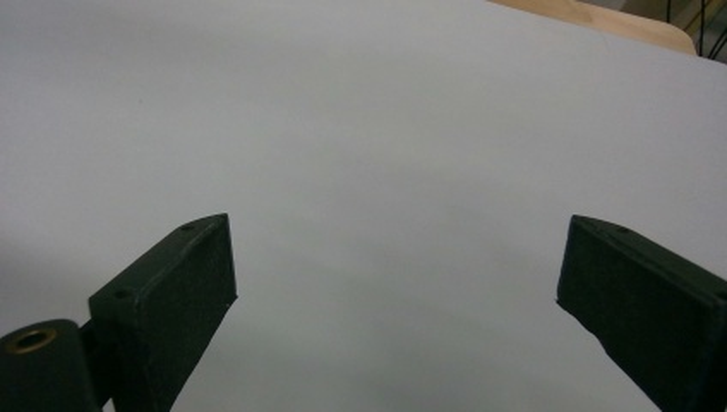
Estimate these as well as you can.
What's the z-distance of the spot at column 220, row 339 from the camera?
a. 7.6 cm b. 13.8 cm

b

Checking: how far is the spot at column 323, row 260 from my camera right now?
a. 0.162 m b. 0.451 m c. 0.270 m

a

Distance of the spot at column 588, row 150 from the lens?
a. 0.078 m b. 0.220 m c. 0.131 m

b

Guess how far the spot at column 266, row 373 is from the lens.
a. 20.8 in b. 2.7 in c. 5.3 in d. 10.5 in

c

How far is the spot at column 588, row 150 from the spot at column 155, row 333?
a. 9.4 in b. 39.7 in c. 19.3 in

a

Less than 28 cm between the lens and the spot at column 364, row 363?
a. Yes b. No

a

